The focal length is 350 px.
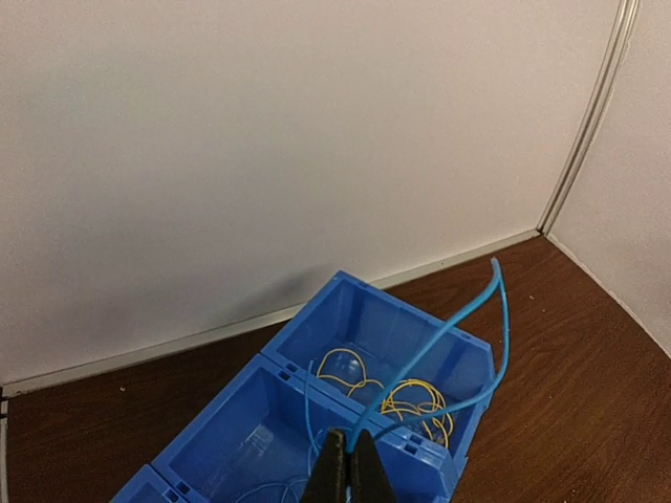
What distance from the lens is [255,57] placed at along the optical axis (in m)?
0.294

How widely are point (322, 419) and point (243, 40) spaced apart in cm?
37.0

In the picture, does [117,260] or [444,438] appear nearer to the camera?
[117,260]

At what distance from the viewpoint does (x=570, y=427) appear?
0.401 meters

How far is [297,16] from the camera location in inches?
11.16

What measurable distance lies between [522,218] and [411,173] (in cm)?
40.5

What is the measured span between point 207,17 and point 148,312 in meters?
0.366

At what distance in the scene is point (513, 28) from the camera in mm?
396

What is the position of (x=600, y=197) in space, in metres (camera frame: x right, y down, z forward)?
(0.584, -0.147, 0.651)

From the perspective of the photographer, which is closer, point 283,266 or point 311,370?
point 311,370

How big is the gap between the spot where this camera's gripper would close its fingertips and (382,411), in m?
0.333

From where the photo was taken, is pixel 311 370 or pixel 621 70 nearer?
pixel 311 370

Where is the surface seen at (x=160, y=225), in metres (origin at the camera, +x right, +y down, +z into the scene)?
(-0.207, -0.041, 0.360)

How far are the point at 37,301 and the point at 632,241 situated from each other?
1.054 metres

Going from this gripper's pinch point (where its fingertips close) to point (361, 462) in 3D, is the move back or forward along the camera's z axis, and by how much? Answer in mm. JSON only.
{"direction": "back", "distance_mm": 21}

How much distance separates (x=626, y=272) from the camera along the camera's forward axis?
2.041 feet

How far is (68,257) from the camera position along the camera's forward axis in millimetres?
316

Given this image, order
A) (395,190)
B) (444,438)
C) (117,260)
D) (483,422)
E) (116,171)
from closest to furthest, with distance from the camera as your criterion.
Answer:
(116,171) < (117,260) < (444,438) < (483,422) < (395,190)

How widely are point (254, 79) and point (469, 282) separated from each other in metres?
0.488

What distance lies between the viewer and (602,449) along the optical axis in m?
0.371

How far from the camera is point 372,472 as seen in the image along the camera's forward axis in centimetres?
6.8

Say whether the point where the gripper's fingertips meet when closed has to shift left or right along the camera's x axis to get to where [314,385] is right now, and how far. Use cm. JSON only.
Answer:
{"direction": "left", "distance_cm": 3.0}

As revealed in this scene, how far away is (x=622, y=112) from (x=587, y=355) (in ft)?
1.686

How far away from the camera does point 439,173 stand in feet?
1.710

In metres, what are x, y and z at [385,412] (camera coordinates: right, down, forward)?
(0.050, 0.184, 0.405)

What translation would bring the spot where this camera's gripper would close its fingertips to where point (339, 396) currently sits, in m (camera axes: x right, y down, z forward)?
(-0.006, 0.071, 0.216)

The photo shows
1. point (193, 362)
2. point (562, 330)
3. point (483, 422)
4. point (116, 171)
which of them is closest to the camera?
point (116, 171)
